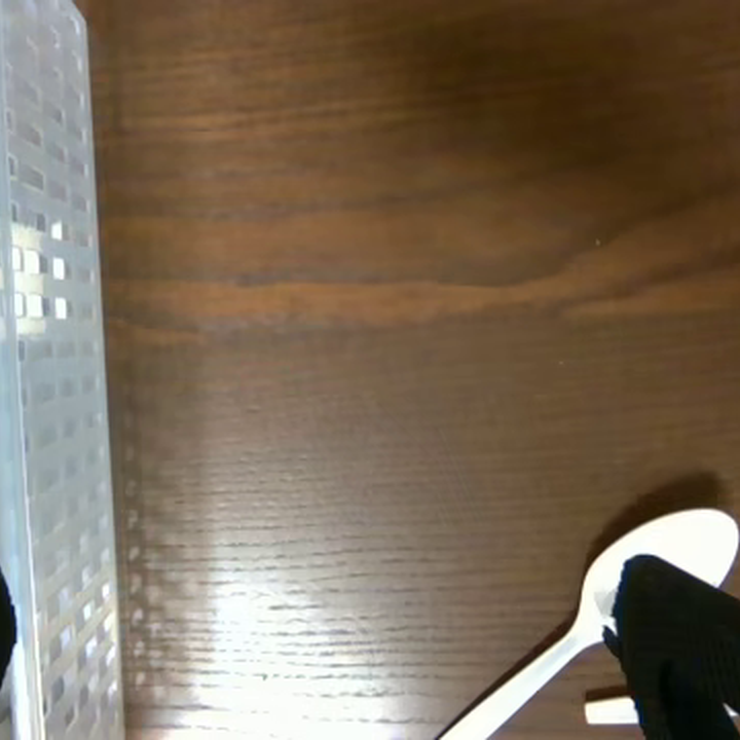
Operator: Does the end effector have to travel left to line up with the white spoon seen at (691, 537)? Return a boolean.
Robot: False
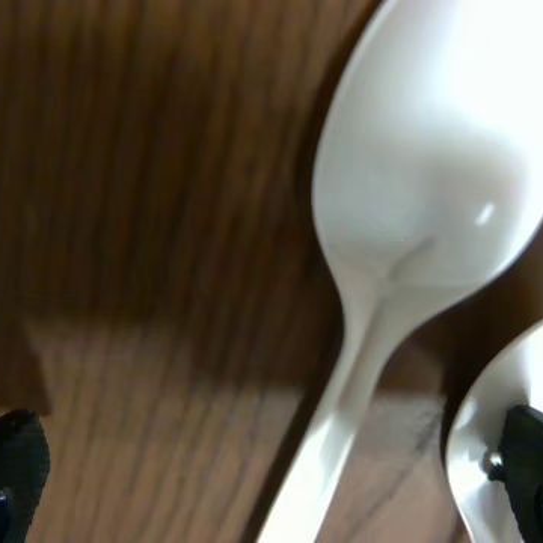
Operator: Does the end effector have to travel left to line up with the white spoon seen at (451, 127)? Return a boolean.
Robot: False
